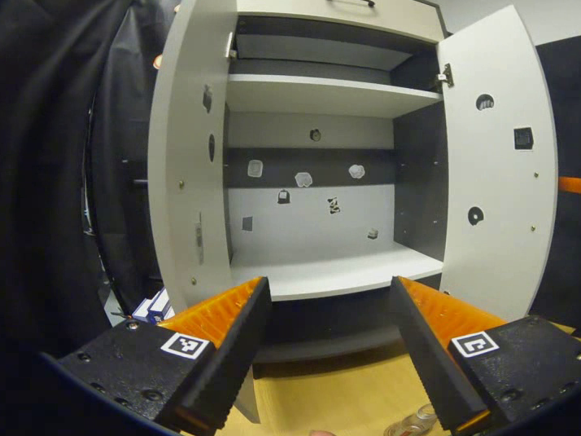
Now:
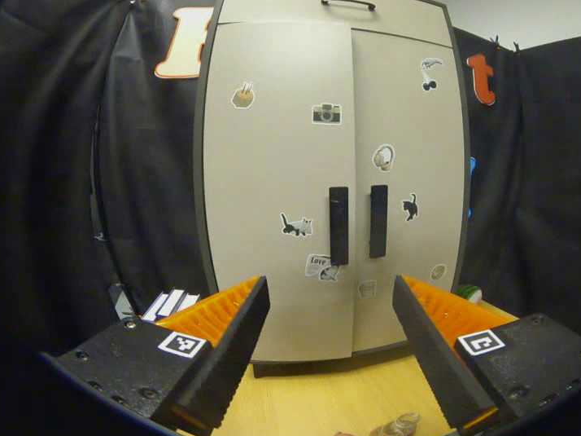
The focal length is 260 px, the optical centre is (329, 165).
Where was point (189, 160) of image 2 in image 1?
hidden
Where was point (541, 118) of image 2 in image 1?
hidden
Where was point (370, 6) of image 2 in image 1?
[370, 2]
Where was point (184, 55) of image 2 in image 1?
hidden
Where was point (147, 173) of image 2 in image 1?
[140, 167]
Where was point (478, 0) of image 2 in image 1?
[466, 7]
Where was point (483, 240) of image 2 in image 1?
hidden
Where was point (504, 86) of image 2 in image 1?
hidden
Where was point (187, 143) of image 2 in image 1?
hidden
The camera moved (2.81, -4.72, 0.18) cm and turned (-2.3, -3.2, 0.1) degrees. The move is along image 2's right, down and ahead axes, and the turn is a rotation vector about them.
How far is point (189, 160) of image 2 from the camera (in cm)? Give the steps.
In image 1: hidden, so can't triangulate
Estimated depth: about 69.3 cm
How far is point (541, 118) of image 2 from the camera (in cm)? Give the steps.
In image 1: hidden, so can't triangulate
Estimated depth: about 80.6 cm
